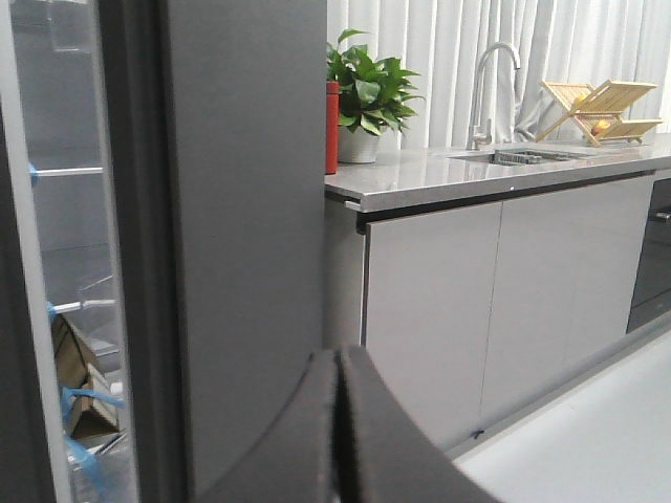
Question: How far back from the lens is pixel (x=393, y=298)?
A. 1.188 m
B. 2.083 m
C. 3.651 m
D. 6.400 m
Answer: A.

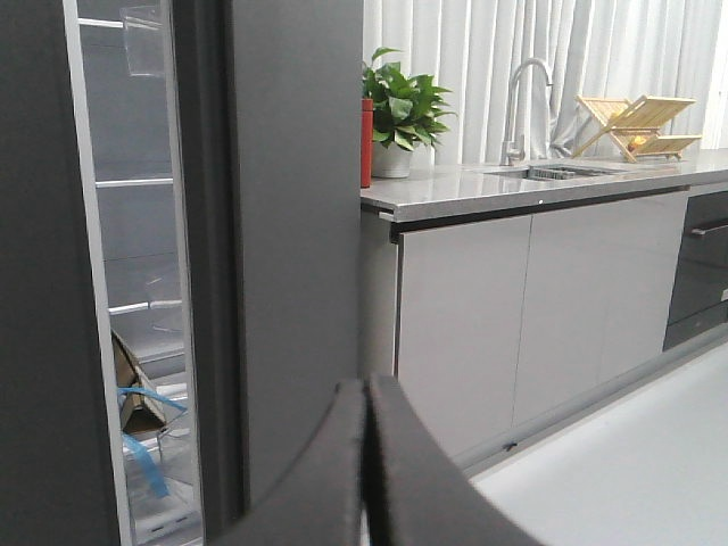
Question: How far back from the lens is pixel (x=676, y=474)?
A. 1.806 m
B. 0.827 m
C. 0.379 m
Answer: A.

